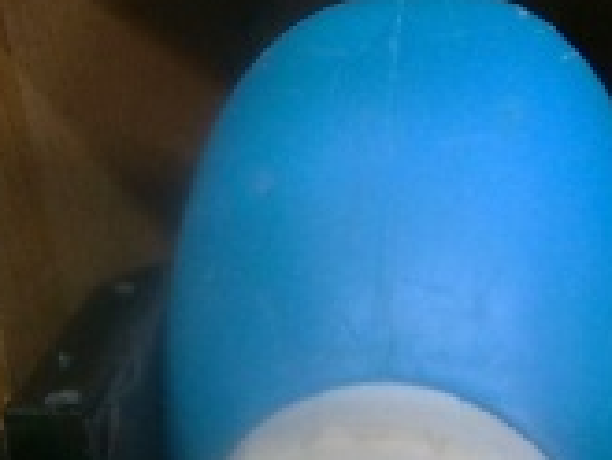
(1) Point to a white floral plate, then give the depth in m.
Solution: I don't see any white floral plate in this image.
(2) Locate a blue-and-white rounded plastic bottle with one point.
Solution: <420, 328>
